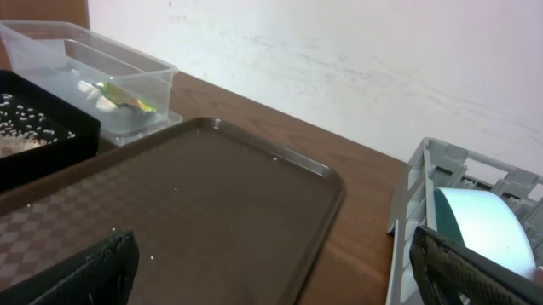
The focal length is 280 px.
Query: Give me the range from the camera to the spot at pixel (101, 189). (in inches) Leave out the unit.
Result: 12.9
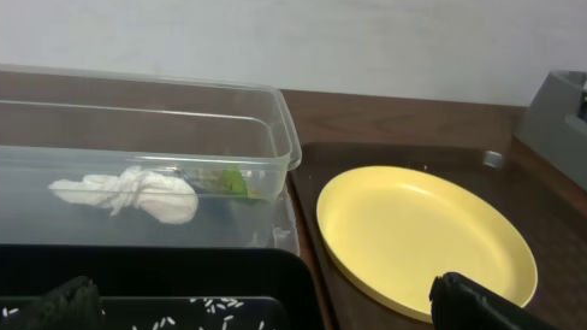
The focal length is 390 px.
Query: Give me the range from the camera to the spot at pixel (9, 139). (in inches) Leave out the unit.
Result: 13.4
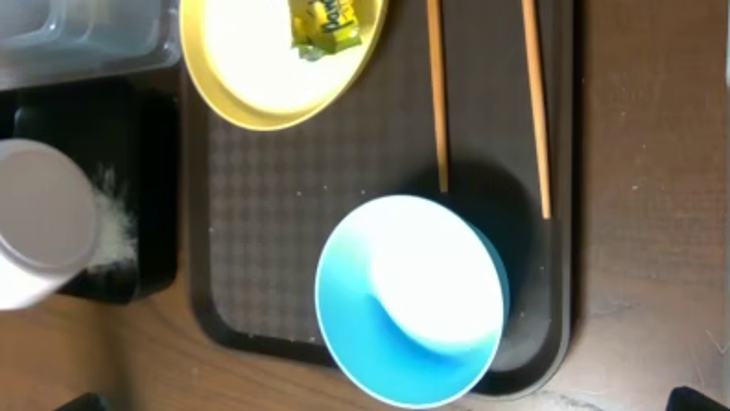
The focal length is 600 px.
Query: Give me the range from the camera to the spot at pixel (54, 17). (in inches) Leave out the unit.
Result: 16.6
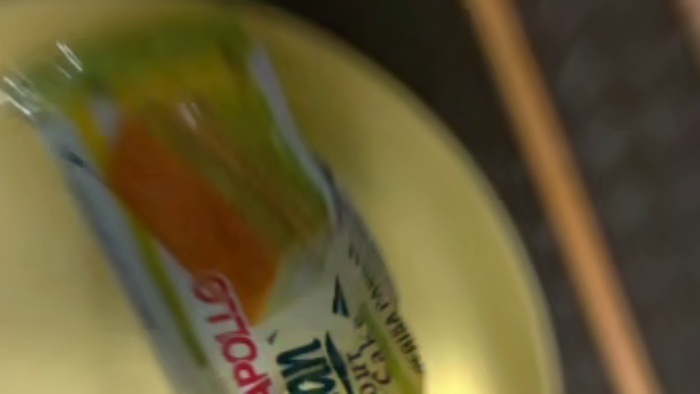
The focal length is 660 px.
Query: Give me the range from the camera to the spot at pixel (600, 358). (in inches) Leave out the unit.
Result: 6.3
